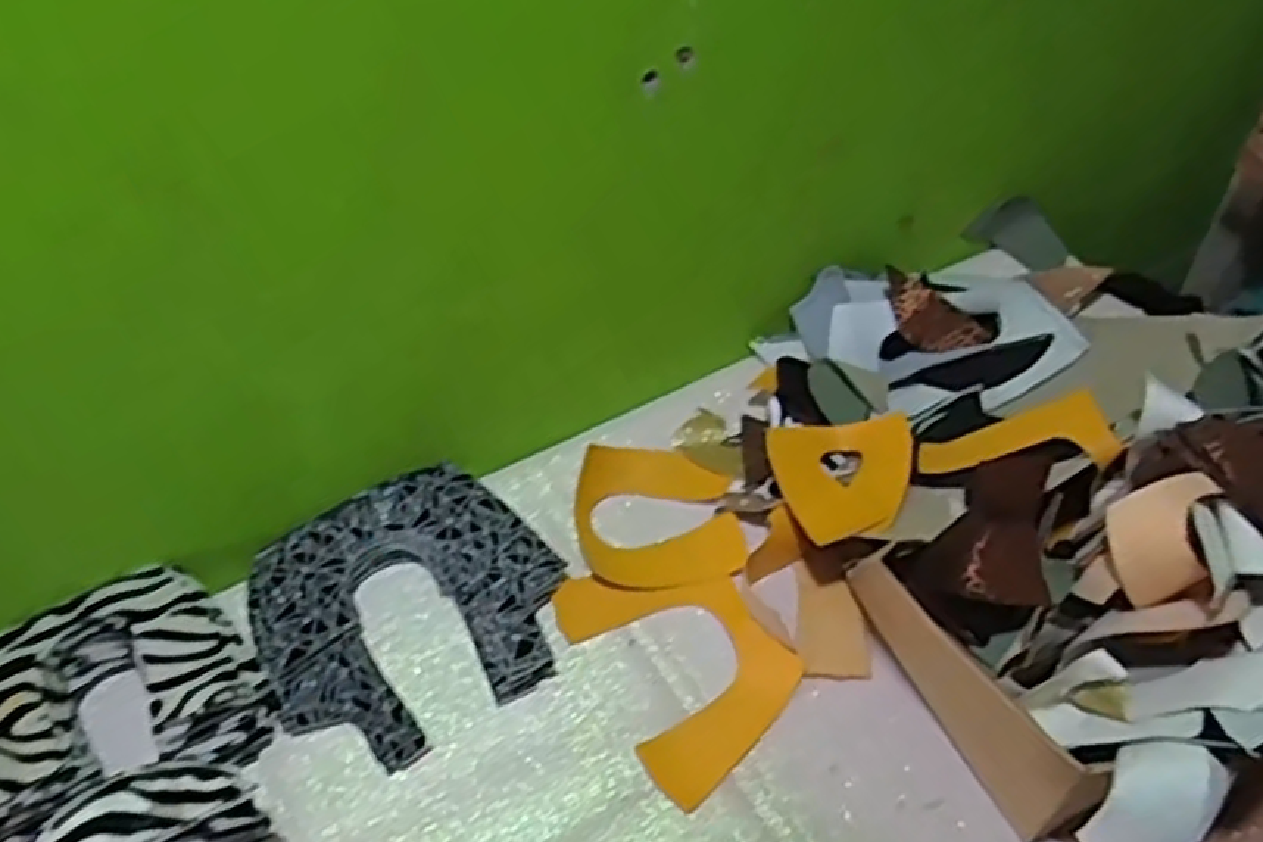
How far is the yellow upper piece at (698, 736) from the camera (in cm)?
66.3
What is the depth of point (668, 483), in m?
0.719
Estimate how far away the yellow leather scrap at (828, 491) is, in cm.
67.7
